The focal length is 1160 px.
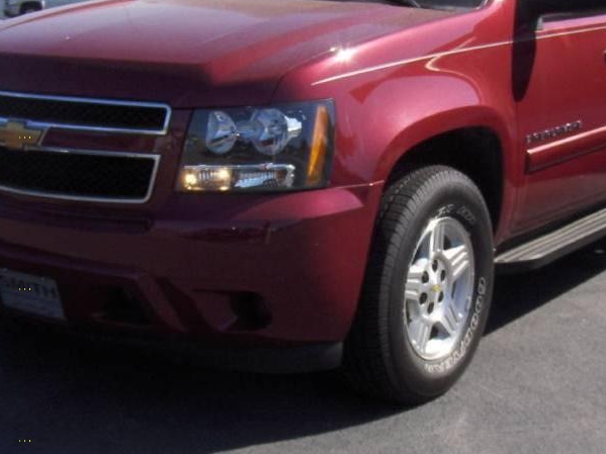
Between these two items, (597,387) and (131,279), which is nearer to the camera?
(131,279)

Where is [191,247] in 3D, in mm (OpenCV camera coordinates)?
(-331, 60, 3478)

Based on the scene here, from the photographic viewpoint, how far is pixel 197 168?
3527 millimetres

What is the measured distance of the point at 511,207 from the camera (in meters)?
4.59

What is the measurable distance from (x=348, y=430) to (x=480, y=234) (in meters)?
0.89

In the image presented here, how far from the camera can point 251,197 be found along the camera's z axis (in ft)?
11.5

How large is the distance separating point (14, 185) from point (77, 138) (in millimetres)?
329

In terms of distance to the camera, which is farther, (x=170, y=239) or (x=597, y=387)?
(x=597, y=387)

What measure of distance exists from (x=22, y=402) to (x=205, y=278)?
1.03 metres

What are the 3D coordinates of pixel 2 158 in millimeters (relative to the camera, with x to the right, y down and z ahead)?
(-992, -228, 3858)

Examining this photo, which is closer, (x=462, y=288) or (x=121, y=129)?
(x=121, y=129)

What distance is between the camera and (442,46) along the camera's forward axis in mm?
4083

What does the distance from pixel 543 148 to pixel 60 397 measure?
212 centimetres

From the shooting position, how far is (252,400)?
421cm

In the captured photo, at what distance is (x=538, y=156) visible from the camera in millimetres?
4643

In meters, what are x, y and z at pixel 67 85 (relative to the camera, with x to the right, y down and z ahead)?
(-0.75, -0.45, 3.69)

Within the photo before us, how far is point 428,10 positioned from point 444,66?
346 mm

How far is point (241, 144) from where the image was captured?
352 centimetres

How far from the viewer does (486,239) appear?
4.33 meters

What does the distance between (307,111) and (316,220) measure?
1.11ft

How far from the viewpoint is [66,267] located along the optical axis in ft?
11.9
